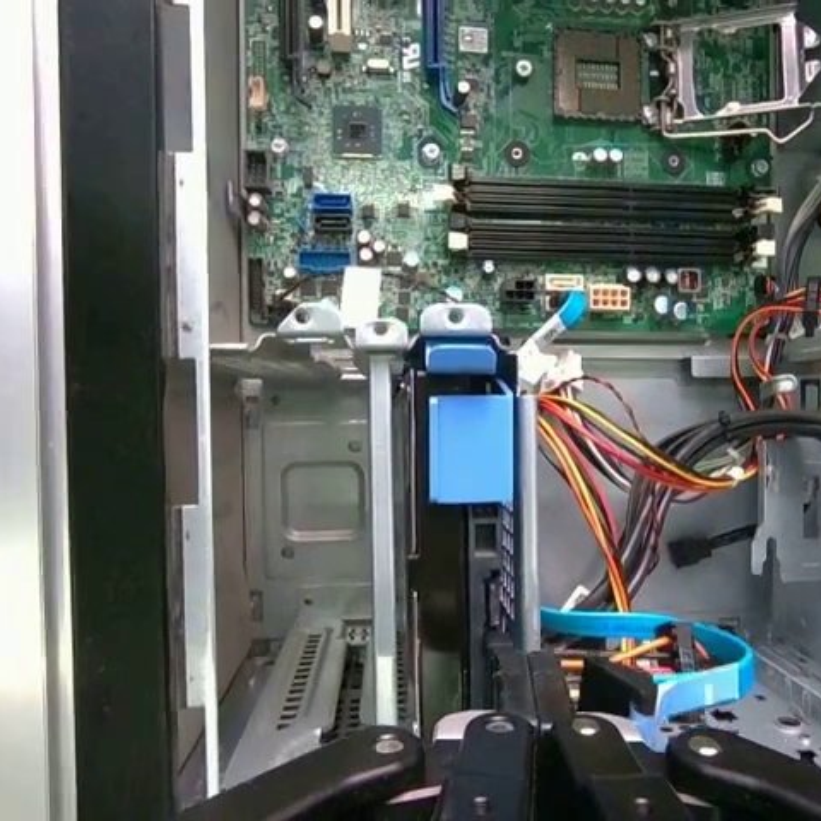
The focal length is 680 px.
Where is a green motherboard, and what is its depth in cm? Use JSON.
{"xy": [358, 118], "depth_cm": 29.6}
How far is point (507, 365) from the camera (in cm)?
17.3
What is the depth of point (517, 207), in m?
0.299
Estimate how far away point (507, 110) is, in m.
0.306
